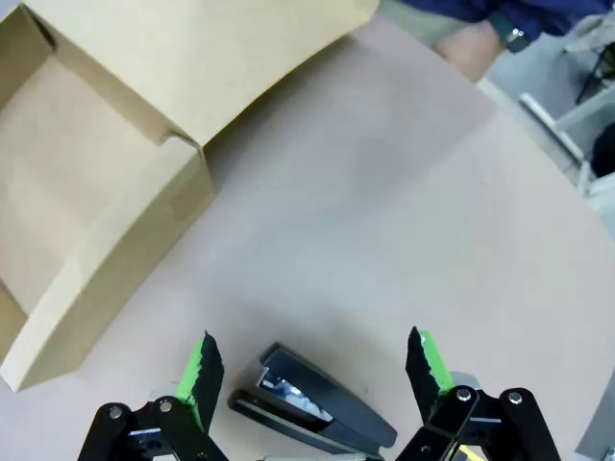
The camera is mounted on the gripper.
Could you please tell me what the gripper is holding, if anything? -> Nothing; its jaws are open.
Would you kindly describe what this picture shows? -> An open gripper with black and green fingertips is over a pale table with a black stapler and an open cardboard box, while a person's arm is partly visible at the top.
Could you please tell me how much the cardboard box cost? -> Sorry, the photo can't show its price.
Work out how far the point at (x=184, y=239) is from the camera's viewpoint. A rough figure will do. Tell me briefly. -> The point at (x=184, y=239) sits 25 cm from the camera.
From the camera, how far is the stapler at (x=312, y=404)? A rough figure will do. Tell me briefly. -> From the viewpoint of this photo, the stapler at (x=312, y=404) is 22 cm away.
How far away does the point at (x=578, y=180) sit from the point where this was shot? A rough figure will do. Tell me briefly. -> Seen from the camera, the point at (x=578, y=180) lies at a depth of 141 cm.
